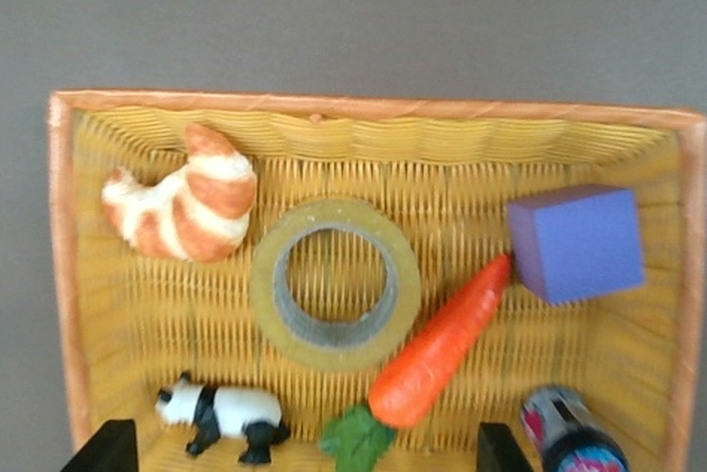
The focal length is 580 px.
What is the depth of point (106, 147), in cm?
37.8
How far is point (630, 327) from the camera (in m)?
0.39
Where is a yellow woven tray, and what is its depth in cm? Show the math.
Location: (439, 165)
Edge pixels: (58, 306), (700, 327)
Span in pixels = sqrt((700 - 58)**2 + (327 - 306)**2) = 642 px
Actual span ~ 40.2 cm
Depth = focal length * actual span / span in pixels = 580 * 40.2 / 642 = 36.3 cm
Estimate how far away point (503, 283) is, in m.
0.39
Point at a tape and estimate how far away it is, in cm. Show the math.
Location: (313, 342)
Edge pixels: (335, 199), (335, 369)
Span in pixels = 369 - 199 = 170 px
Actual span ~ 11.1 cm
Depth = focal length * actual span / span in pixels = 580 * 11.1 / 170 = 37.9 cm
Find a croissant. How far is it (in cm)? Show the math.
Location: (194, 215)
Edge pixels: (127, 240), (250, 163)
Span in pixels = sqrt((250 - 127)**2 + (240 - 163)**2) = 145 px
Actual span ~ 9.6 cm
Depth = focal length * actual span / span in pixels = 580 * 9.6 / 145 = 38.4 cm
